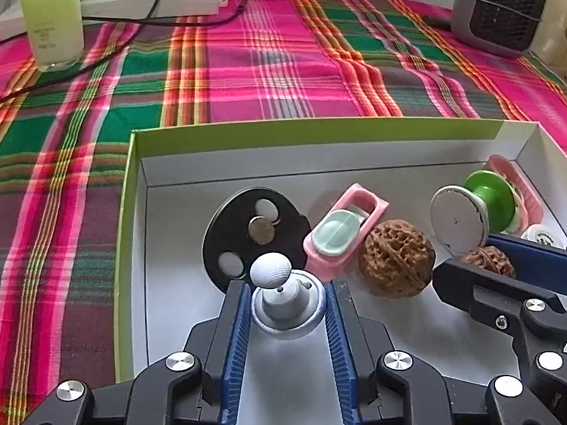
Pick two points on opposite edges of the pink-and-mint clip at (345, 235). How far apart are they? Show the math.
True span ~ 1.8 cm
Edges: (322, 219), (359, 245)
Span in the image = sqrt((359 - 322)**2 + (245 - 219)**2) = 45 px
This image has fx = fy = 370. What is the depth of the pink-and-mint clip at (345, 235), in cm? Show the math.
Distance = focal length * true span / span in the image = 370 * 1.8 / 45 = 14.8 cm
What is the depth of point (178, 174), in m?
0.167
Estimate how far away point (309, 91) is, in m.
0.242
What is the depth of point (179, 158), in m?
0.160
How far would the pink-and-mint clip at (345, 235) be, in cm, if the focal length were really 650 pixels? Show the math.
Distance = focal length * true span / span in the image = 650 * 1.8 / 45 = 26.0 cm
